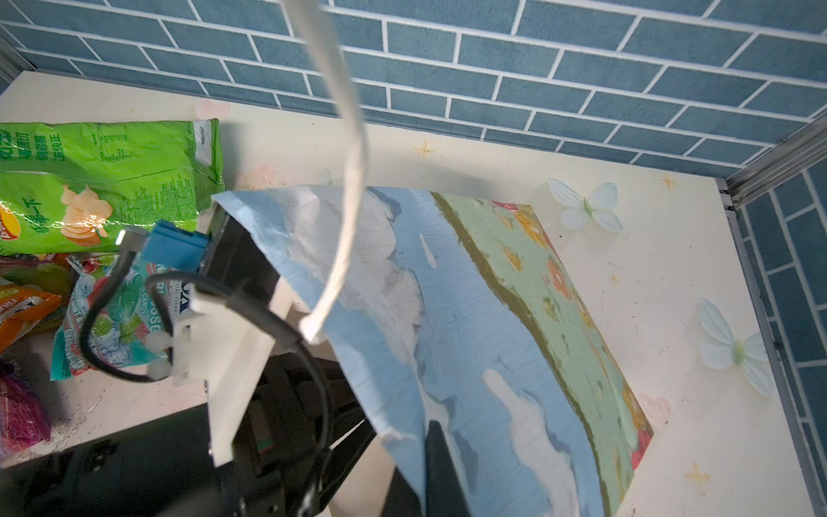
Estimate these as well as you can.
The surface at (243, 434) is 21.0cm above the tabletop.
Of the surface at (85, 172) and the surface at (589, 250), the surface at (85, 172) is higher.
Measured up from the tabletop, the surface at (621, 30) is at 15.4cm.
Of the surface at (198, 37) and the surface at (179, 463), the surface at (179, 463) is higher.
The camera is 34.7cm above the tabletop.
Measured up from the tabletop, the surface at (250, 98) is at 0.0cm.
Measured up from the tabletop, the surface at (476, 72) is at 8.7cm.
